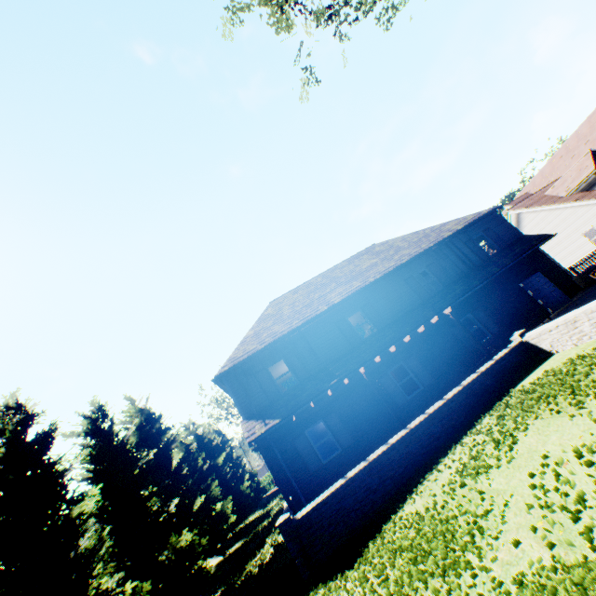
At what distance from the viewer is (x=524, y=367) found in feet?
33.3

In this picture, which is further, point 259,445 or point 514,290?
point 514,290

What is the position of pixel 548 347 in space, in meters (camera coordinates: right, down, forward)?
(8.29, 1.65, 9.88)

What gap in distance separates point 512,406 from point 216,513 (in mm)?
18831

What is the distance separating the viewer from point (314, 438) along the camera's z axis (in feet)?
62.5

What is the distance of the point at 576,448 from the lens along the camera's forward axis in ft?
15.8

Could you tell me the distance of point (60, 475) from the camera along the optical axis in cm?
954

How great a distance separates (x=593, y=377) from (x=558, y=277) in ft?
48.5

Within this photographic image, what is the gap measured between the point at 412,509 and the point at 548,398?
163 inches

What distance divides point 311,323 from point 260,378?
153 inches

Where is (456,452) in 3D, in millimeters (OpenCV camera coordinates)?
(4308, 4182, 8086)

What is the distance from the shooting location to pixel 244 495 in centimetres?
2741

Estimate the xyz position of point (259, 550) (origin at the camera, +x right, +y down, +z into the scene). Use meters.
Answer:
(-1.70, 11.14, 13.13)

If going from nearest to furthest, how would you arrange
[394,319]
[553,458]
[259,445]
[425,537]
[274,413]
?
[553,458], [425,537], [259,445], [274,413], [394,319]

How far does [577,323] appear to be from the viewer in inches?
341

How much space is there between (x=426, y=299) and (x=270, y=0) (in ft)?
48.1

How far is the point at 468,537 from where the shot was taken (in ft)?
16.1

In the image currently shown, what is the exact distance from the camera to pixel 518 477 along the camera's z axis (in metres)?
5.34

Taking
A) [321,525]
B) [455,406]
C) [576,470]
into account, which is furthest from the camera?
[455,406]

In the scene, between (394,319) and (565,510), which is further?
(394,319)

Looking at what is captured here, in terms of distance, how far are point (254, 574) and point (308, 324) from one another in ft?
34.1

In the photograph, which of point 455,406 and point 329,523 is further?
point 455,406

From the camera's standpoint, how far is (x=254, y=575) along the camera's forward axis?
36.9ft
